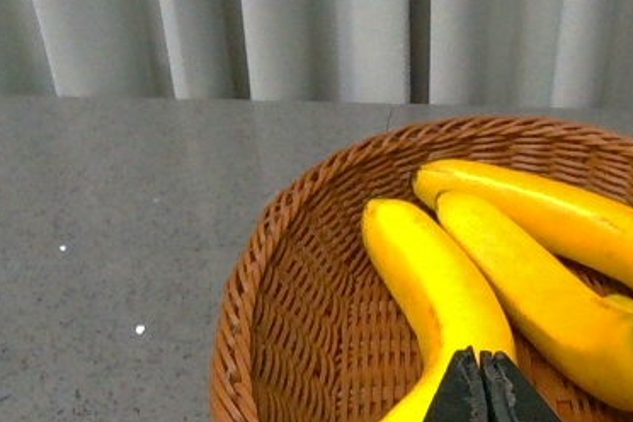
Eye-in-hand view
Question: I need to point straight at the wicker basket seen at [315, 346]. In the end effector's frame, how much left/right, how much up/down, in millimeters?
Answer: Left: 49 millimetres, down: 147 millimetres.

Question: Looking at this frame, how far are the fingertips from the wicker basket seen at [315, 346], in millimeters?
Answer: 232 millimetres.

